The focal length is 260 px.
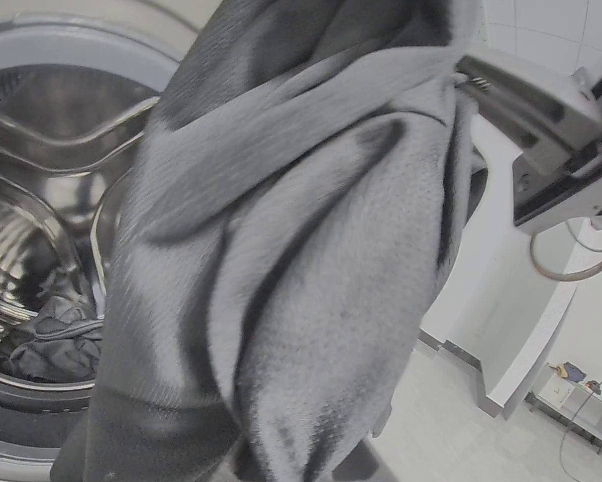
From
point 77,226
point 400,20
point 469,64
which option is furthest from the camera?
point 77,226

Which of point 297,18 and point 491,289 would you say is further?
point 491,289

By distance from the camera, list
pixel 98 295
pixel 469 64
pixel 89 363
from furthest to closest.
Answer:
1. pixel 98 295
2. pixel 89 363
3. pixel 469 64

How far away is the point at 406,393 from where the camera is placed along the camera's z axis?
1157 millimetres

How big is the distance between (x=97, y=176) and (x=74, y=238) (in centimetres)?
10.4

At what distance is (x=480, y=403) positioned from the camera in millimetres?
1286

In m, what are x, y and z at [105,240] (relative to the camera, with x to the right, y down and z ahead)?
(-0.313, -0.002, 0.352)

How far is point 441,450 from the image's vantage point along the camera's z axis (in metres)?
0.783

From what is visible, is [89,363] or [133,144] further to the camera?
[133,144]

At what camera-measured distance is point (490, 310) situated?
2048 mm

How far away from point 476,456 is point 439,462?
0.977 feet

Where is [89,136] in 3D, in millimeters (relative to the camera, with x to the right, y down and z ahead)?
(-292, -147, 280)

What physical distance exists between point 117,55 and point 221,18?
0.201 feet

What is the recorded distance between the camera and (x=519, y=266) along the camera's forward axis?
1.952 metres

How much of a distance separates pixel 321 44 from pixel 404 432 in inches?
46.97

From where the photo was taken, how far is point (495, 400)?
122.3 cm

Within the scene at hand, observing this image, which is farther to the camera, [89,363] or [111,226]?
[111,226]

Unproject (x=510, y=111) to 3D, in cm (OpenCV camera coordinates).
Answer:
(8.6, -5.3, 8.1)

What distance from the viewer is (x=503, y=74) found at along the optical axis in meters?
0.071

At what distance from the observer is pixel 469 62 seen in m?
0.075

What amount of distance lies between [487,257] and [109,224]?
265.7 cm

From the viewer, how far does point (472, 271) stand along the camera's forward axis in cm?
211.5

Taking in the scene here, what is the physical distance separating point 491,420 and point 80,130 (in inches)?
83.43
